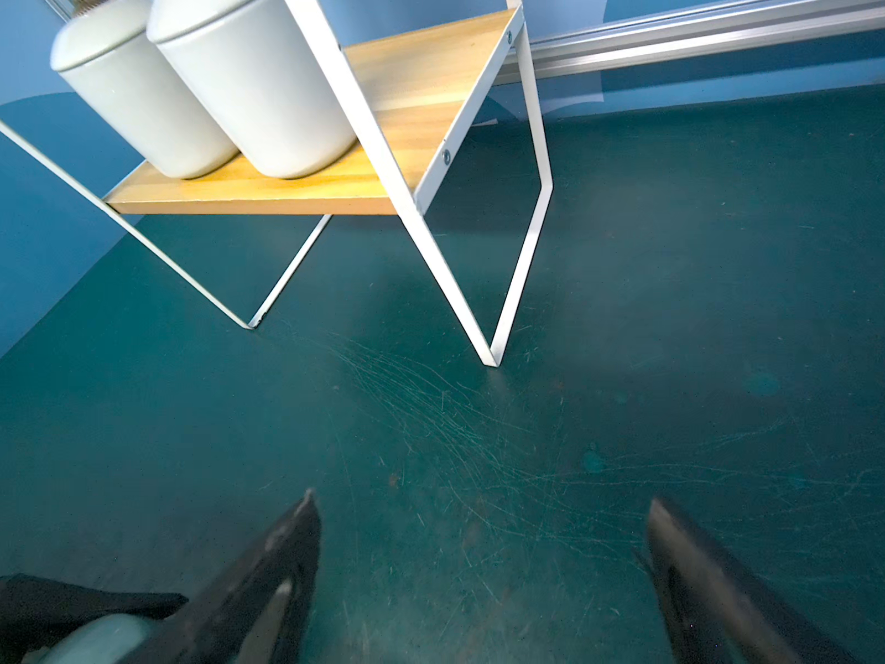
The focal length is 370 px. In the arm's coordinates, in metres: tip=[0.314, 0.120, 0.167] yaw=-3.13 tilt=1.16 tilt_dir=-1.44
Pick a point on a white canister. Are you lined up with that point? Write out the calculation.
White canister: at (109, 63)
Spot straight below the gripper: (548, 590)
Error right in the picture ≈ -0.202 m
Error up in the picture ≈ 0.218 m
Picture right, in the arm's axes = (cos(yaw), sin(yaw)) = (cos(-3.13), sin(-3.13)) = (-1.000, -0.012)
Picture up, in the arm's axes = (-sin(yaw), cos(yaw)) = (0.012, -1.000)
Move = error right · picture right + error up · picture up = -0.202 · (-1.000, -0.012) + 0.218 · (0.012, -1.000) = (0.205, -0.216) m
Target = tip + move = (0.314, 0.120) + (0.205, -0.216) = (0.519, -0.096) m
Length of the move = √(0.205² + (-0.216)²) = 0.298 m
Lined up (within 0.02 m)? 0.298 ≥ 0.02, so no
